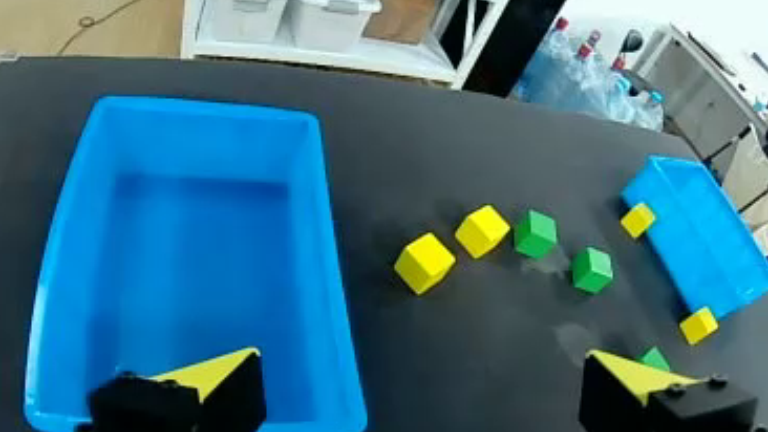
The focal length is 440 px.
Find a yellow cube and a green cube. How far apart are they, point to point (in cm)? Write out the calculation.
Yellow cube: at (427, 261), depth ≈ 32.9 cm
Green cube: at (594, 275), depth ≈ 40.1 cm
Offset across the image ≈ 16.7 cm
Depth offset = 40.1 - 32.9 = 7.2 cm
Distance = sqrt(offset across the image^2 + depth offset^2) = sqrt(16.7^2 + 7.2^2) = 18.2 cm
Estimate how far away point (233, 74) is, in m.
0.426
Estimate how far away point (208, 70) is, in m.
0.415
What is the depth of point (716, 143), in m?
2.592
